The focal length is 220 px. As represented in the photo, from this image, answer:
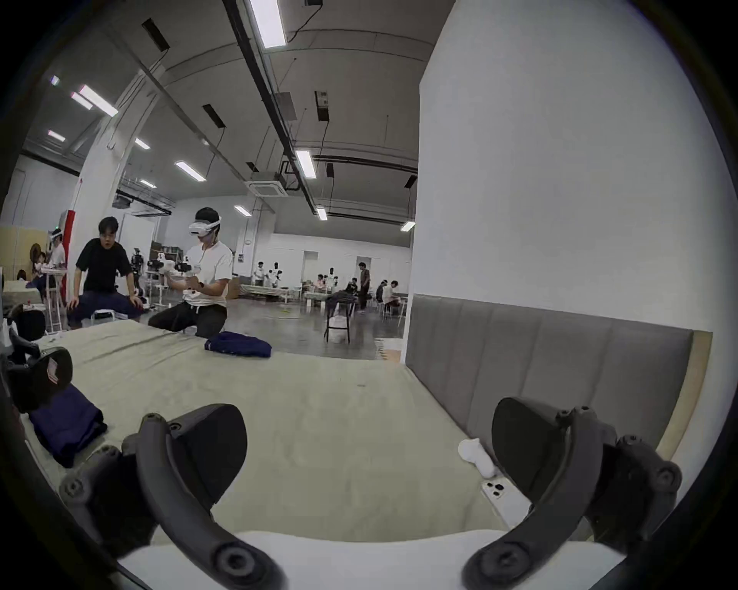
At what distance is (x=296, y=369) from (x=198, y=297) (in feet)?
3.22

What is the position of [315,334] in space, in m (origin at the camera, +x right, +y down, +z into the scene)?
(-0.923, 0.671, 3.647)

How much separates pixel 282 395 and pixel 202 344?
0.65 metres

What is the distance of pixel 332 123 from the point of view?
471.1 cm

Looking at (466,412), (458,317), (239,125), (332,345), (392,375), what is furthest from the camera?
(239,125)

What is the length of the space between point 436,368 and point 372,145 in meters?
6.72

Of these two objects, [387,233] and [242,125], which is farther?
[387,233]

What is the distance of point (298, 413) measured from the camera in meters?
0.56

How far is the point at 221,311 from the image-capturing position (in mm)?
1366

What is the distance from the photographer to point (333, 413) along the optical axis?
1.933ft

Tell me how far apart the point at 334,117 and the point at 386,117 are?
136.9cm

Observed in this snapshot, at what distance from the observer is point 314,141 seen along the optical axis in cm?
539.2

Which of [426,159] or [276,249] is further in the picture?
[276,249]

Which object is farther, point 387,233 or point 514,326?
point 387,233

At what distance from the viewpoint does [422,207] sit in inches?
58.06

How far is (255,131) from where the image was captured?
476.2cm

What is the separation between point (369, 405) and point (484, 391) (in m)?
0.37

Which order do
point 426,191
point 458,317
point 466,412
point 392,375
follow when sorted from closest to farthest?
point 466,412 < point 458,317 < point 392,375 < point 426,191

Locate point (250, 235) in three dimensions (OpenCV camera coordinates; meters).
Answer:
(-4.797, -2.436, 7.840)

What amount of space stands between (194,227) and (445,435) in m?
1.75

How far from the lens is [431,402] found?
713mm

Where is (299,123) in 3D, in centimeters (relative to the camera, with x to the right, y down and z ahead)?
(-194.2, -480.2, 468.2)

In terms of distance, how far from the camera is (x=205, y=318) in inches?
46.87
